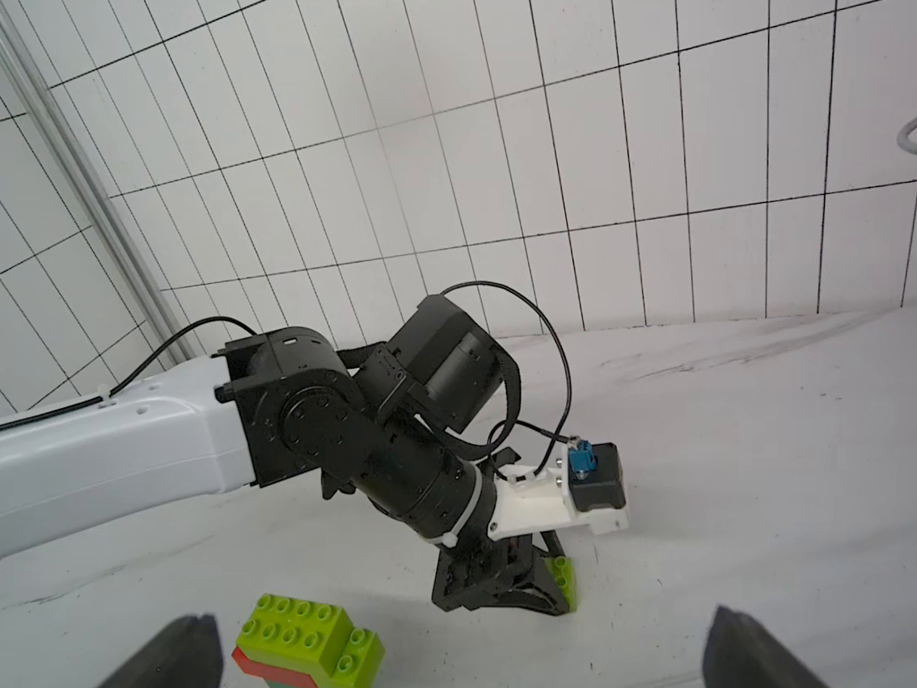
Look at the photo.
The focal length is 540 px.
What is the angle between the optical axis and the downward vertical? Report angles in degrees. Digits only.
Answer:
60
